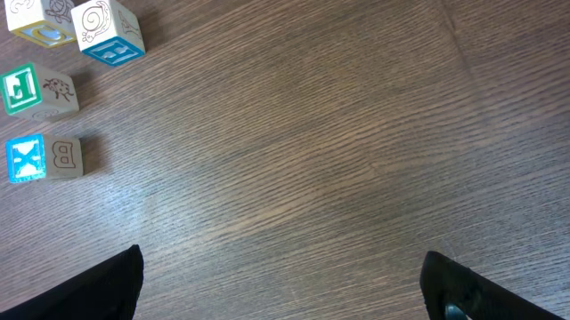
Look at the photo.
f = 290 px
Operator: Say the depth of the spot at <485, 251>.
A: 357 mm
B: 85 mm
C: 174 mm
Robot: C
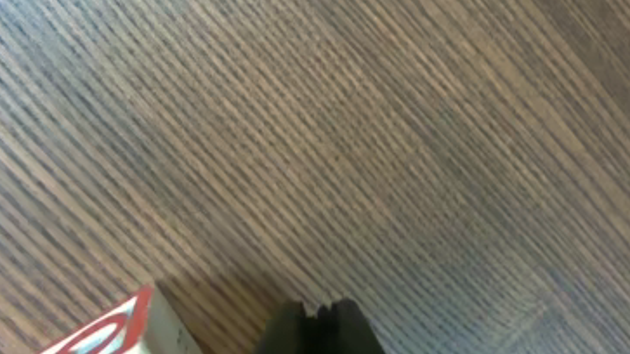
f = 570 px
Operator: Say the depth of the spot at <533, 275>.
A: 140 mm
B: 90 mm
Robot: A
